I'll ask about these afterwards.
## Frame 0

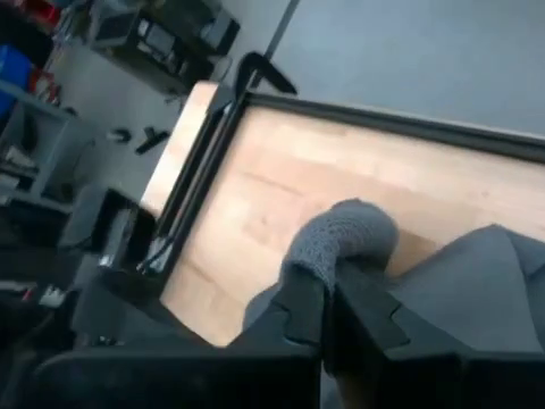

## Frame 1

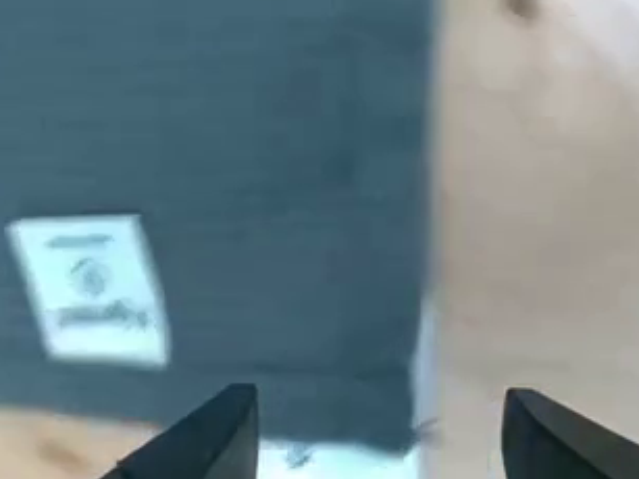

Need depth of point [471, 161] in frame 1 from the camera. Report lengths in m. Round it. around 0.1 metres
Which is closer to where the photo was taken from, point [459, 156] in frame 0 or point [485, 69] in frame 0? point [459, 156] in frame 0
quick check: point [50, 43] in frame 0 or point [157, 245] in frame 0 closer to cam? point [157, 245] in frame 0
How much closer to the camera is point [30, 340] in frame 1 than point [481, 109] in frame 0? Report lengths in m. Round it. 1.1 metres
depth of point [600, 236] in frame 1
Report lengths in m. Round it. around 0.1 metres
